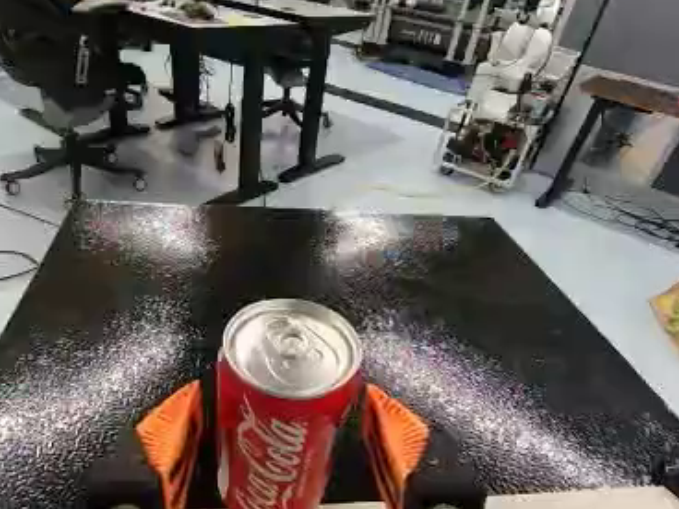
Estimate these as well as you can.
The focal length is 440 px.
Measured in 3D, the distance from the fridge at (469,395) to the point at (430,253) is 0.6 ft.
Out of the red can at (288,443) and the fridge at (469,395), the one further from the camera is the fridge.
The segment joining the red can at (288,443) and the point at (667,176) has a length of 11.1 ft.
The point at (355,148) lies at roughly 10.4 ft from the camera.
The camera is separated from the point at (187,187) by 7.8 ft.
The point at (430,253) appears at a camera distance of 1.5 ft.
